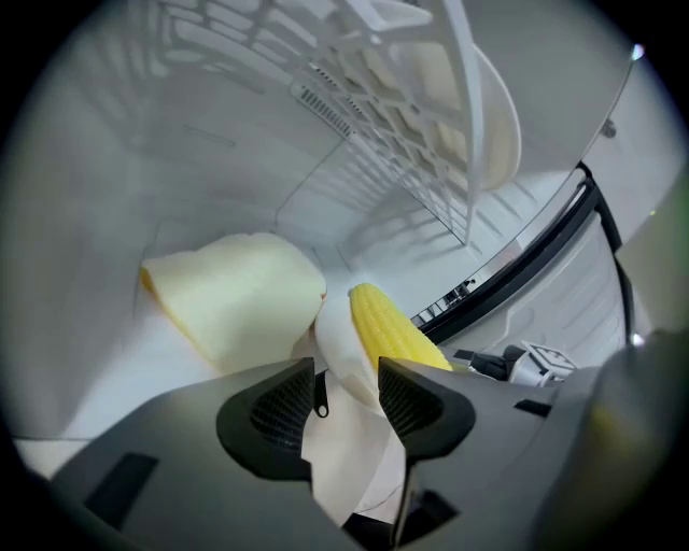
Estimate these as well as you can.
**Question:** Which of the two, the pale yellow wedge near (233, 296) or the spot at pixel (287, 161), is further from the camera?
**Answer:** The spot at pixel (287, 161).

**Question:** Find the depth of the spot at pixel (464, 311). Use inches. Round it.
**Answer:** About 8in.

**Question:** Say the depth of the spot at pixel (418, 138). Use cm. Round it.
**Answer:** About 8cm.

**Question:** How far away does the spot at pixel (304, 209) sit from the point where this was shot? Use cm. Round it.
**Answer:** About 22cm.

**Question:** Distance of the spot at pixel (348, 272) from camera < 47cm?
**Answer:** Yes.

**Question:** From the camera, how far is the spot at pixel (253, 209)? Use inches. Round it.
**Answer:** About 7in.

